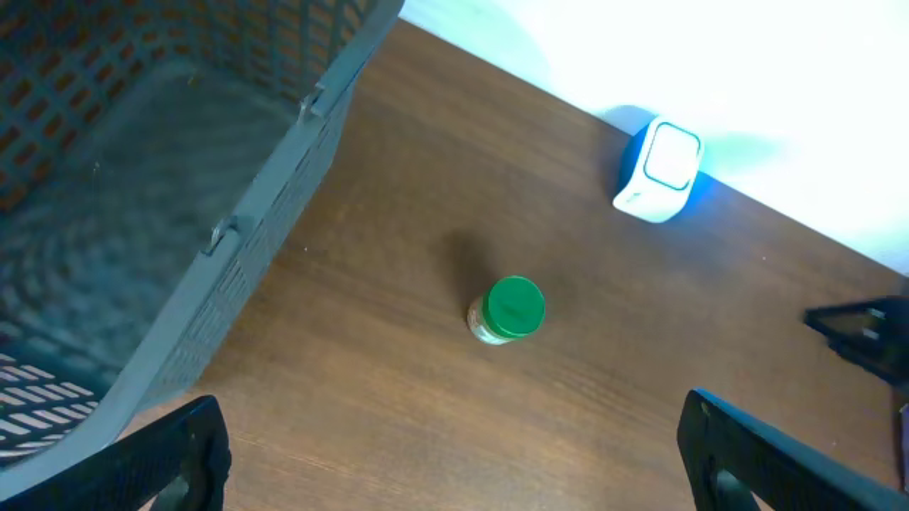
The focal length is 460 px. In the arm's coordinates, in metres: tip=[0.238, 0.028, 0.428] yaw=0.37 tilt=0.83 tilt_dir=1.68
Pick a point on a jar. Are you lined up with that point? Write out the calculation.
Jar: pixel (506, 312)
Spot straight below the gripper: (345, 416)
Gap right in the picture ≈ 0.154 m
Gap up in the picture ≈ 0.106 m
Picture right, in the arm's axes = (cos(yaw), sin(yaw)) = (cos(0.37), sin(0.37)) = (0.932, 0.362)
Picture up, in the arm's axes = (-sin(yaw), cos(yaw)) = (-0.362, 0.932)
Move = gap right × picture right + gap up × picture up = 0.154 × (0.932, 0.362) + 0.106 × (-0.362, 0.932) = (0.105, 0.155) m
Target = tip + move = (0.238, 0.028) + (0.105, 0.155) = (0.343, 0.183) m
Distance to move = √(0.105² + 0.155²) = 0.187 m
Lined up (within 0.02 m)? 0.187 ≥ 0.02, so no
